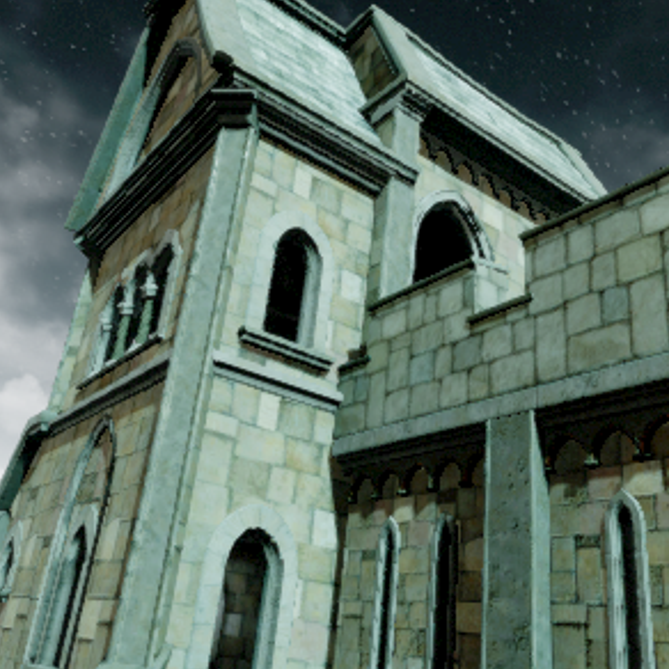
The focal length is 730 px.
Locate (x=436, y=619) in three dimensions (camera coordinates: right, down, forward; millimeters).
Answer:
(1103, 3066, 7930)

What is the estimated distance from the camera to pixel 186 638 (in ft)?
27.3

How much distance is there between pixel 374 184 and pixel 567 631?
7508 mm

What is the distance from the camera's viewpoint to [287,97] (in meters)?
10.8

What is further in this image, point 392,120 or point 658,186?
point 392,120

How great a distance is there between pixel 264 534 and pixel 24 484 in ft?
22.5

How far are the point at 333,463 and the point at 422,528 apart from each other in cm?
198

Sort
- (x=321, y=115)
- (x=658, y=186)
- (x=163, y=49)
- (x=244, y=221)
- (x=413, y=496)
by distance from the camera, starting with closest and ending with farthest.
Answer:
(x=658, y=186)
(x=413, y=496)
(x=244, y=221)
(x=321, y=115)
(x=163, y=49)

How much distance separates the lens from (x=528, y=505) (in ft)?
23.3

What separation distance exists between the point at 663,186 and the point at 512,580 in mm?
4064

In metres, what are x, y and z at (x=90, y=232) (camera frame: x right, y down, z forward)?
(-4.91, -2.07, 14.84)

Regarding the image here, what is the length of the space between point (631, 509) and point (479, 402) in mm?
2172

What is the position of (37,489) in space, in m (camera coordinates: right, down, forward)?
(-5.24, 2.72, 13.12)

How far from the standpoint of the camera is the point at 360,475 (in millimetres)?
9678

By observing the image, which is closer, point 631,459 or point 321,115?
point 631,459

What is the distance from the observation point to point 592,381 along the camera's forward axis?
6.95 meters

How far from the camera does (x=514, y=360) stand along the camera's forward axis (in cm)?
791

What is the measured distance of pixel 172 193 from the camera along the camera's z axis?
12288mm

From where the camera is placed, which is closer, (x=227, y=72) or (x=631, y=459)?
(x=631, y=459)

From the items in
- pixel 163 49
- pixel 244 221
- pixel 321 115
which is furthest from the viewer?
pixel 163 49

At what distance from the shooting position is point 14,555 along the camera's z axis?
1280 centimetres

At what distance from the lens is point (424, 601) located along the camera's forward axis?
8157mm

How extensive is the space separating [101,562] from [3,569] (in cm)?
511
